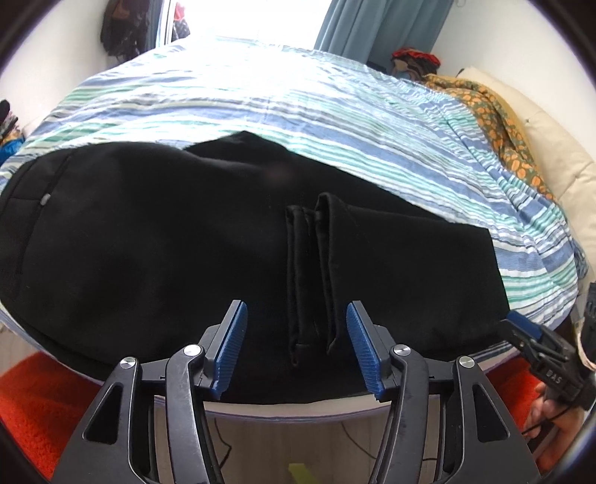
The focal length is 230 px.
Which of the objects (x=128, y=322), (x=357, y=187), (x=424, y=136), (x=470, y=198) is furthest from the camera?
(x=424, y=136)

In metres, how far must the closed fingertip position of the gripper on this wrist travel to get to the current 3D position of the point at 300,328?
0.015

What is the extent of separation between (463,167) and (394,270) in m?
0.638

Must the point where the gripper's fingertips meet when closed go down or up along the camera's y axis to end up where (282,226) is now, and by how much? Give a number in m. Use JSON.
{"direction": "up", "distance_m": 0.051}

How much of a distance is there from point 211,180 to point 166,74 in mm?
538

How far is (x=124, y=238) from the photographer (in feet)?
0.414

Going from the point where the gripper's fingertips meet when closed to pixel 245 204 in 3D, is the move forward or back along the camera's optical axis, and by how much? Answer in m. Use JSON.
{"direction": "forward", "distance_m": 0.039}

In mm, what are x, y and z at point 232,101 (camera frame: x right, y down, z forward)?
(-116, -272, 349)

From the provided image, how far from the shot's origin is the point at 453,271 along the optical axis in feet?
0.610

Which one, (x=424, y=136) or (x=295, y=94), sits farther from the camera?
(x=424, y=136)

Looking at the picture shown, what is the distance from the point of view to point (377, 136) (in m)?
0.419

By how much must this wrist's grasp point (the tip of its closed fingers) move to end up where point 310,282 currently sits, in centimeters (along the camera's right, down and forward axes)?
(1.0, -1.3, 1.9)

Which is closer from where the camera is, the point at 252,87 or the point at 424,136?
the point at 252,87

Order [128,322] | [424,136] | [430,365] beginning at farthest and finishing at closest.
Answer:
[424,136]
[128,322]
[430,365]

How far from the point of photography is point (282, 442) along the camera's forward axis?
42.5cm

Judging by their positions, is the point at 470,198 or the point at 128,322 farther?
the point at 470,198

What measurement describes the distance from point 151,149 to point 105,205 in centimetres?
6.3

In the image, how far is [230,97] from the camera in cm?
36.0

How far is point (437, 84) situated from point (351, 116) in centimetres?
144.2

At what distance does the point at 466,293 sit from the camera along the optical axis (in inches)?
7.17

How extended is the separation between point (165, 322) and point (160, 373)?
0.205ft

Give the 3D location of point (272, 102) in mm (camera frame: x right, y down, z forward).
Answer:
(-44, -283, 379)

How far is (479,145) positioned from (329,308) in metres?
1.093

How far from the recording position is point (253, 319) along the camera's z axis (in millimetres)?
137

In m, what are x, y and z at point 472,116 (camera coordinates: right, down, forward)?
(0.900, -0.675, 0.760)

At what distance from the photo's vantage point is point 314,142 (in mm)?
317

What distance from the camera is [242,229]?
0.158m
